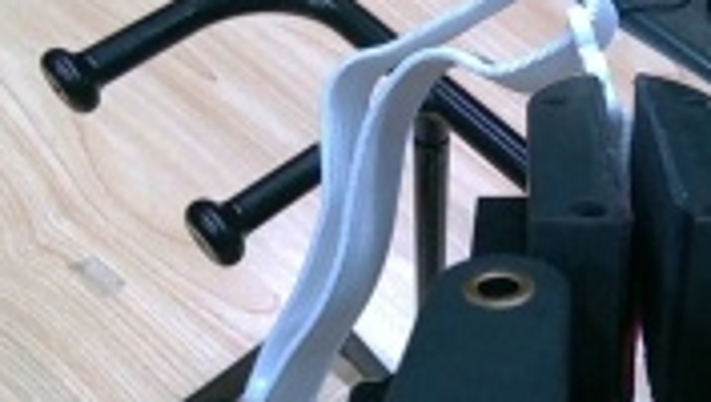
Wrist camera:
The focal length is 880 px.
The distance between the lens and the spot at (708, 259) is 7.3 cm.
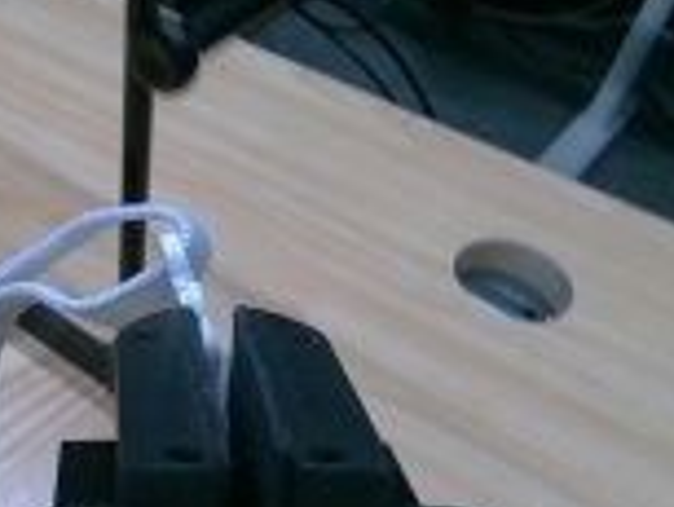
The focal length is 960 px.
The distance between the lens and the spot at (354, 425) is 8.5 cm.
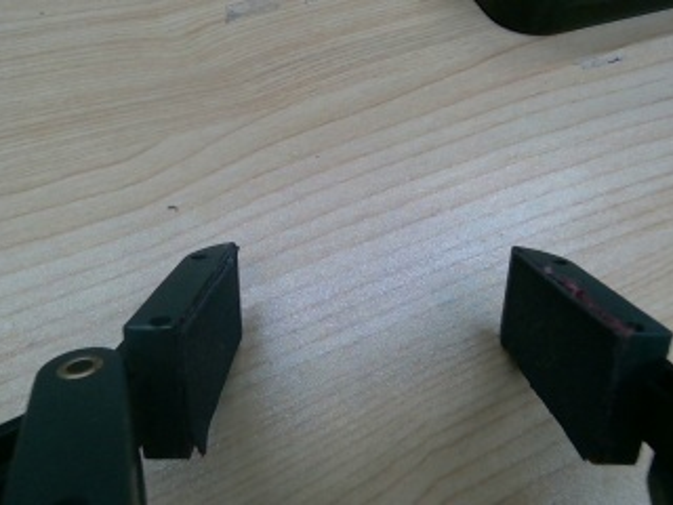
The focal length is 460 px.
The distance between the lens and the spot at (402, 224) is 12.7 cm.
